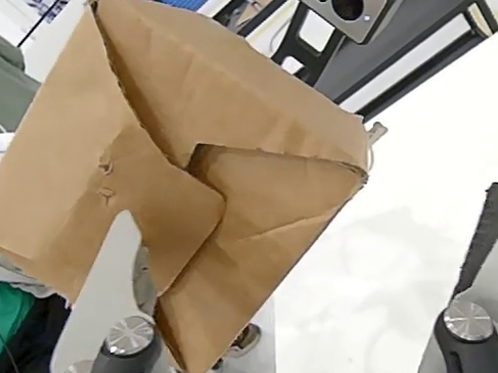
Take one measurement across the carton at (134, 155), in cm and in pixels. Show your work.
Physical size: about 8.0 cm
Edges: (37, 94), (298, 260)
Size in the image = sqrt((298 - 37)^2 + (260 - 94)^2) = 309 px
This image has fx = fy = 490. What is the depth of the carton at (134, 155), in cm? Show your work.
Depth = focal length * physical size / size in the image = 490 * 8.0 / 309 = 12.7 cm
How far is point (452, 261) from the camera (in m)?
0.442
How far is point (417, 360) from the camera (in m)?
0.408
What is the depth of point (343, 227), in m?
0.578
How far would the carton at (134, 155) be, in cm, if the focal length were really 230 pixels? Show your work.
Depth = focal length * physical size / size in the image = 230 * 8.0 / 309 = 6.0 cm
